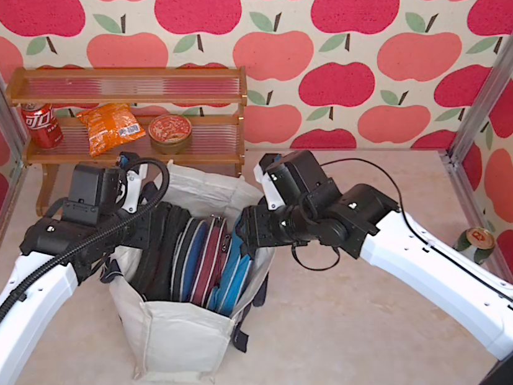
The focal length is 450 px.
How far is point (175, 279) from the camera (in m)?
0.798
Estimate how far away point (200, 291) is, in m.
0.797
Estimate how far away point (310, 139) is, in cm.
124.8
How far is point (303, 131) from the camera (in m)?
1.232
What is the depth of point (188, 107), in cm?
117.1
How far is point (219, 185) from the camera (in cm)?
85.4
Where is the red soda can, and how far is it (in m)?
(41, 124), 0.963 m
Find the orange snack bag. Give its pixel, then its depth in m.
(110, 126), 1.012 m
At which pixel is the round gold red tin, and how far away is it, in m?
(167, 133), 1.005 m
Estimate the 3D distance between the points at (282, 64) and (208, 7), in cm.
22.7
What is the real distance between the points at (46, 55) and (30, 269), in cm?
69.7
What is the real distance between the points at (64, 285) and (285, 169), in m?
0.310
